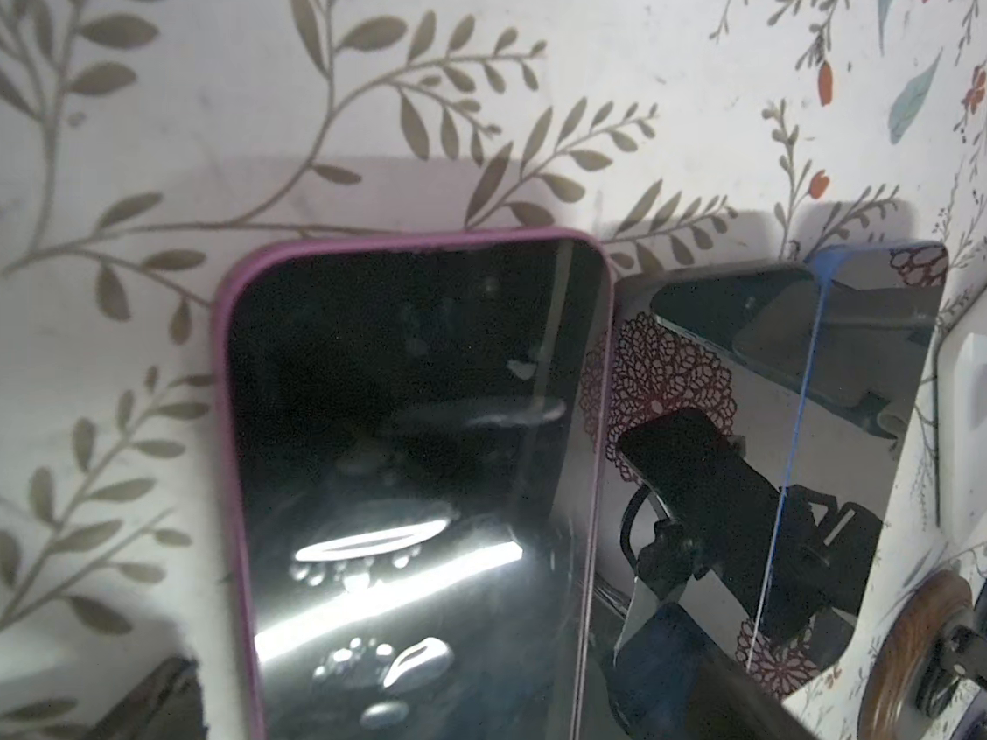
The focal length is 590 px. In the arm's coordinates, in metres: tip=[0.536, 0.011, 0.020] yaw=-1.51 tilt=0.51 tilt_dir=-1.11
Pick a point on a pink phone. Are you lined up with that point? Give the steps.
Pink phone: pixel (412, 358)
Spot straight below the gripper: (405, 623)
Gap right in the image ≈ 0.002 m
Gap up in the image ≈ 0.048 m
Image right, in the arm's axes = (cos(yaw), sin(yaw)) = (cos(-1.51), sin(-1.51)) = (0.061, -0.998)
Image up, in the arm's axes = (-sin(yaw), cos(yaw)) = (0.998, 0.061)
Move = gap right × image right + gap up × image up = 0.002 × (0.061, -0.998) + 0.048 × (0.998, 0.061) = (0.048, 0.001) m
Goal = tip + move = (0.536, 0.011) + (0.048, 0.001) = (0.584, 0.012) m
Length of the move = √(0.048² + 0.001²) = 0.048 m
Lined up (within 0.02 m)? 0.048 ≥ 0.02, so no
